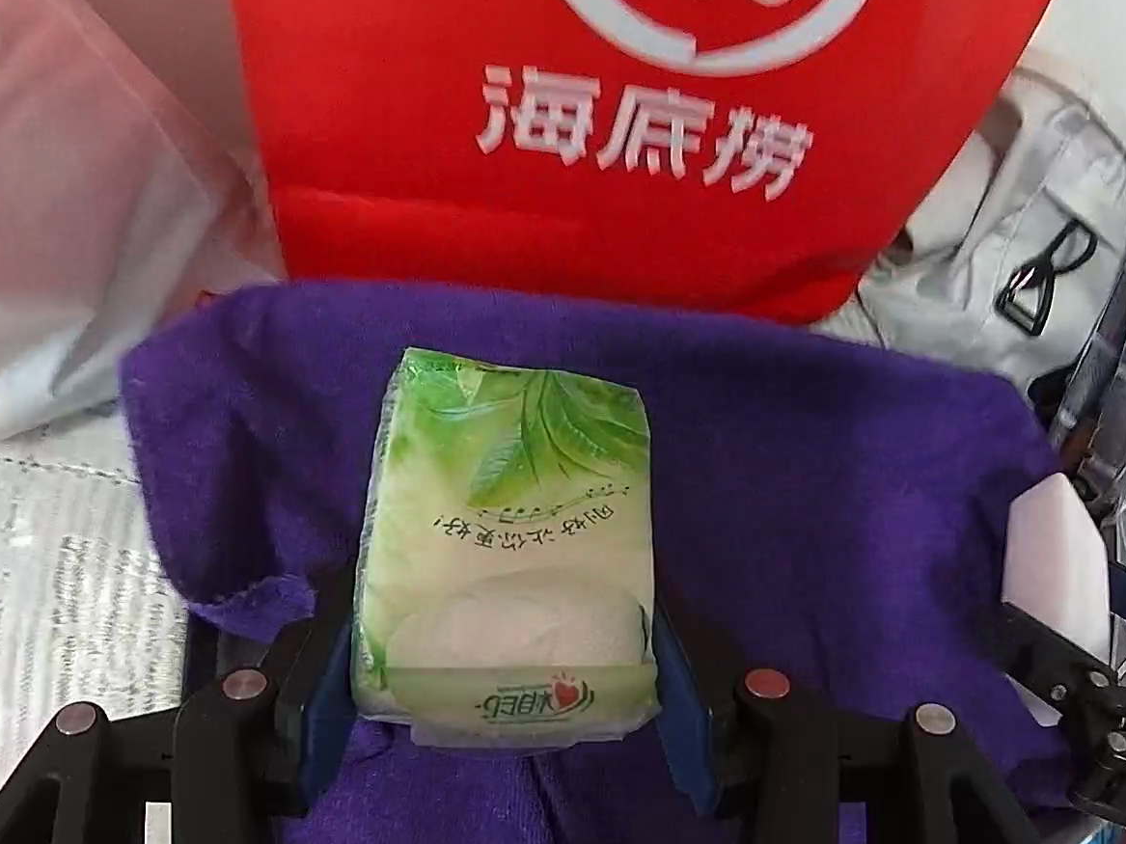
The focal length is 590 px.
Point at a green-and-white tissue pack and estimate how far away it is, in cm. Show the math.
Position in the image: (508, 540)
Endpoints: (359, 544), (652, 558)
Size in the image = sqrt((652 - 359)^2 + (558 - 544)^2) = 293 px
Actual size ≈ 5.2 cm
Depth = focal length * actual size / size in the image = 590 * 5.2 / 293 = 10.5 cm
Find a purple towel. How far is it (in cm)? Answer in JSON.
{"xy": [822, 482], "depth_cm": 19.8}
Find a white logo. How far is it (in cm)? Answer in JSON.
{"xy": [653, 40], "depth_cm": 12.0}
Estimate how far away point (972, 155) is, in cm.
17.3
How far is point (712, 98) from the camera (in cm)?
13.4
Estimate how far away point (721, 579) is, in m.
0.177
